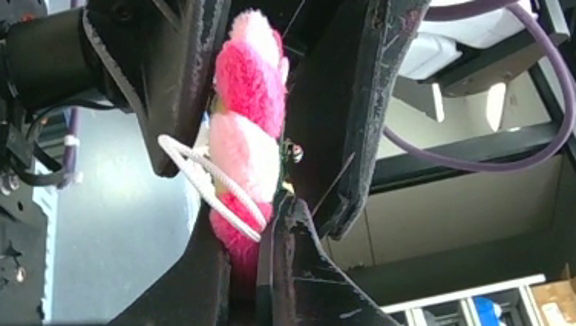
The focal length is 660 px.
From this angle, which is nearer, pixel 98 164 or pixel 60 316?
pixel 60 316

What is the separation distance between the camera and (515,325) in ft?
12.122

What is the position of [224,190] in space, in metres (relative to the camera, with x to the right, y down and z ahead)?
(-0.012, 0.005, 0.118)

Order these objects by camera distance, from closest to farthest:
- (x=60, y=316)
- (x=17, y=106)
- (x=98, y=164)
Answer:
1. (x=17, y=106)
2. (x=60, y=316)
3. (x=98, y=164)

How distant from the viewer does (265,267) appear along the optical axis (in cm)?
10.9

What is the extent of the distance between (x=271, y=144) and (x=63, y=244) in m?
0.385

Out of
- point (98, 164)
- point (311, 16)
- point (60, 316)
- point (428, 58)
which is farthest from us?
point (98, 164)

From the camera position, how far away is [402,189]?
4.377 m

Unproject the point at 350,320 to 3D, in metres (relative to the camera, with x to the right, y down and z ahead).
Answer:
(0.008, 0.020, 0.087)

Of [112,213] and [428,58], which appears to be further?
[112,213]

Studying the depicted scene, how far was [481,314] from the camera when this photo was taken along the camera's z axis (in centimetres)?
371.8

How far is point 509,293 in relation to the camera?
3758 mm

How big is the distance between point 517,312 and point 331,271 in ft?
12.755

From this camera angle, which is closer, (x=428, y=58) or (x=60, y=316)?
(x=60, y=316)

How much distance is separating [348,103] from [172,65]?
45mm

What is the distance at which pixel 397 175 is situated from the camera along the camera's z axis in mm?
4386

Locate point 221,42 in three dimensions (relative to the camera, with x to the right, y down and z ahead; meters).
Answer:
(-0.015, -0.028, 0.149)

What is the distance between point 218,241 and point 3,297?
0.961 feet

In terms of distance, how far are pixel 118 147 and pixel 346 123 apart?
1.694ft

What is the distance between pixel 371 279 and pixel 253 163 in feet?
13.957

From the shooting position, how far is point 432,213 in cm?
432.6

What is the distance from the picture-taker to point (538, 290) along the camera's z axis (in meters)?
3.745

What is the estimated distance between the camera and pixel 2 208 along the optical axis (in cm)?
37.6
